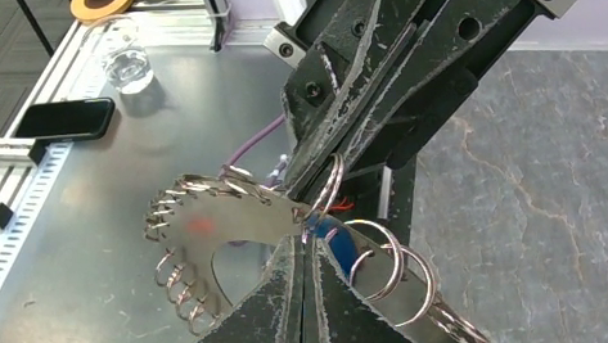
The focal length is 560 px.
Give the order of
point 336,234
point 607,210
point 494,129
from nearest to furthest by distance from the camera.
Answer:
point 336,234
point 607,210
point 494,129

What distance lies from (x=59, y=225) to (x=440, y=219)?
1.611 feet

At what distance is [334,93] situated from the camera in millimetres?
208

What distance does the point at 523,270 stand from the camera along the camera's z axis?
59.2 cm

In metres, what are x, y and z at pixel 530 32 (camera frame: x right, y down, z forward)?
(0.328, -0.201, 0.799)

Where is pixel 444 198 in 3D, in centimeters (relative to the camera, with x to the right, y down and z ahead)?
(16.8, 3.3, 66.2)

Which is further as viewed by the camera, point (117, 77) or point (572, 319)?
point (117, 77)

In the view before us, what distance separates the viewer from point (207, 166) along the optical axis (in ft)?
2.464

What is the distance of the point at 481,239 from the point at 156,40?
0.620 meters

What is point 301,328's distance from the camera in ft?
0.291

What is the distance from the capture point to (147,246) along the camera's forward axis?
0.690 m

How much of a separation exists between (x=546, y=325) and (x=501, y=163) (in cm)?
20.8

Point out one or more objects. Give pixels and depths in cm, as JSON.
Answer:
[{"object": "plate", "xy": [223, 221], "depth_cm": 17.5}]

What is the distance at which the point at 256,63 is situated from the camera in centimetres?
85.6

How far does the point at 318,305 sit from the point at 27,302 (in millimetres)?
679

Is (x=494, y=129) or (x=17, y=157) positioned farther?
(x=17, y=157)

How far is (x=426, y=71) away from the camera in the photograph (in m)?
0.175

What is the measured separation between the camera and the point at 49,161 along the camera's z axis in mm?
805
